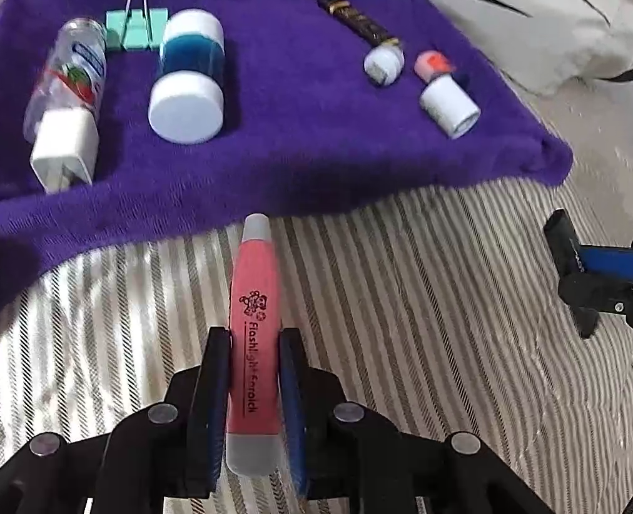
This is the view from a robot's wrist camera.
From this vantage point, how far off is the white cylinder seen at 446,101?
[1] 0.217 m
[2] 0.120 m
1
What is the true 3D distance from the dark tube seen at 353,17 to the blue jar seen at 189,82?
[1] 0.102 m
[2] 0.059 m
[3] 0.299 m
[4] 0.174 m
4
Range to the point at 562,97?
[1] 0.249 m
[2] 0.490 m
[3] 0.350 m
3
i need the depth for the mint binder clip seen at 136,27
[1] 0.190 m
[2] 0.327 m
1
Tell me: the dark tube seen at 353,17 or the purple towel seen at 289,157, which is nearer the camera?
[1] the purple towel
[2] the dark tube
1
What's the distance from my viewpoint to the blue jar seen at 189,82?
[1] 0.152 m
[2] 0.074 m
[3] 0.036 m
1
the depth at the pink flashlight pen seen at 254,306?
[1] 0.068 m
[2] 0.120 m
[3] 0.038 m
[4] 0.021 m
2
